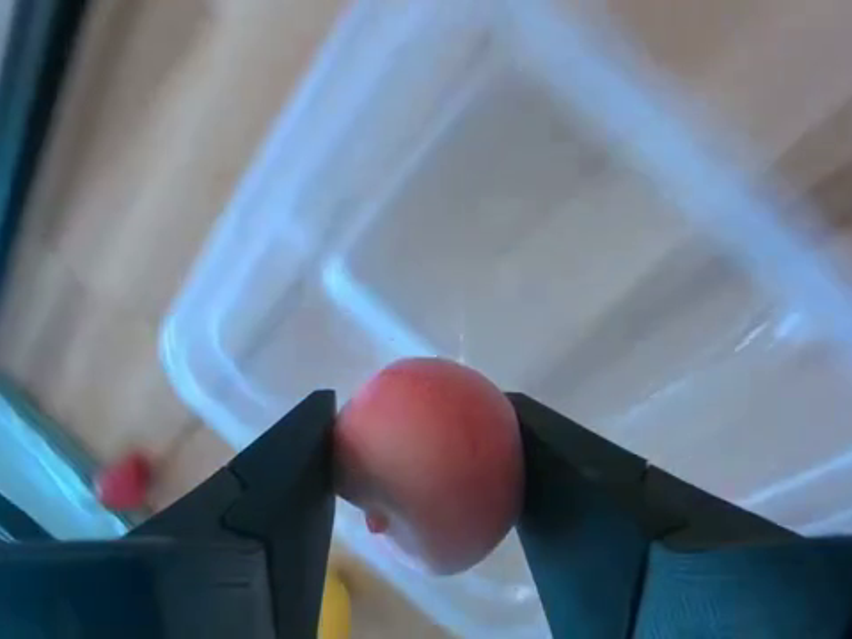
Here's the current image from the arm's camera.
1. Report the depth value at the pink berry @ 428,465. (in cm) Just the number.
8.4
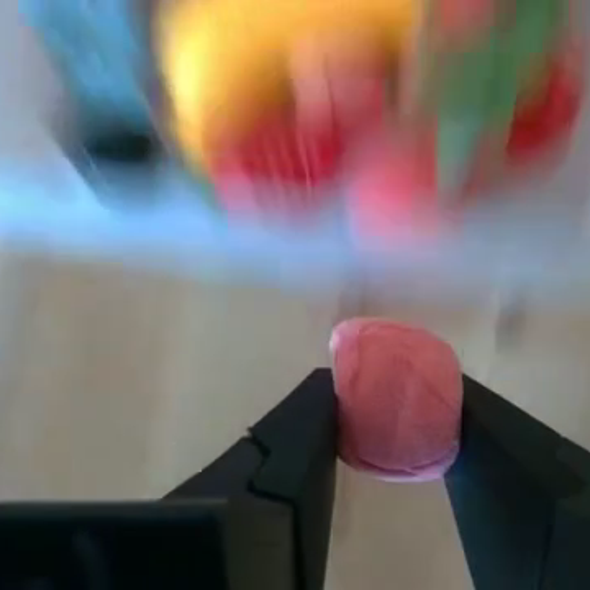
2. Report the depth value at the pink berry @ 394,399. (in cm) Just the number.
8.8
